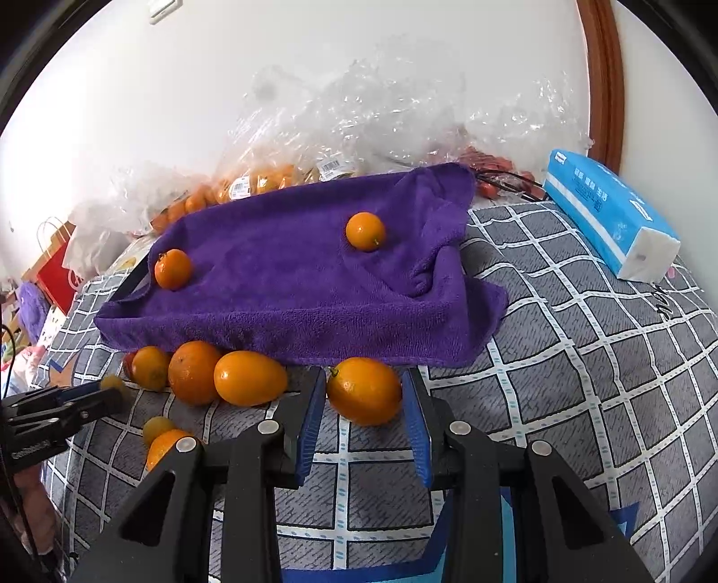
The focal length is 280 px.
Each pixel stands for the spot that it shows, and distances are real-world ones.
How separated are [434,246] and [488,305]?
5.1cm

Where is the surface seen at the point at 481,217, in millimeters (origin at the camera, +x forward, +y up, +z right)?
(248, 89, 117)

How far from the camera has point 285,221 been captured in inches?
11.70

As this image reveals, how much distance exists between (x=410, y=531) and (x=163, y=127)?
698mm

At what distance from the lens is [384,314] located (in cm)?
13.4

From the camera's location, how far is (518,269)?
0.612ft

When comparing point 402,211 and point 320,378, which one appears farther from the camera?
point 402,211

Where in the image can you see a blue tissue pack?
[610, 211]

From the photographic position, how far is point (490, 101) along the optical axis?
32.5cm

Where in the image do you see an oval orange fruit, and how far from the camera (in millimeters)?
(365,390), 115 millimeters

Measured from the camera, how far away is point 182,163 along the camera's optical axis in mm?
426

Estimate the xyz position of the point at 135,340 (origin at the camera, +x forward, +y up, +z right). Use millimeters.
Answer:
(172, -29, -192)

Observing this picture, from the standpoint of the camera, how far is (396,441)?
0.392 ft

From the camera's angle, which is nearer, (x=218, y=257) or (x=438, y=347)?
(x=438, y=347)

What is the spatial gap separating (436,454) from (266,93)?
453 millimetres

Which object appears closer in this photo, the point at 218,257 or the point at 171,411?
the point at 171,411

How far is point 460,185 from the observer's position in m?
0.271

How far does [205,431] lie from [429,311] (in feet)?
0.475

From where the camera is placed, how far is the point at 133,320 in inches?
6.42
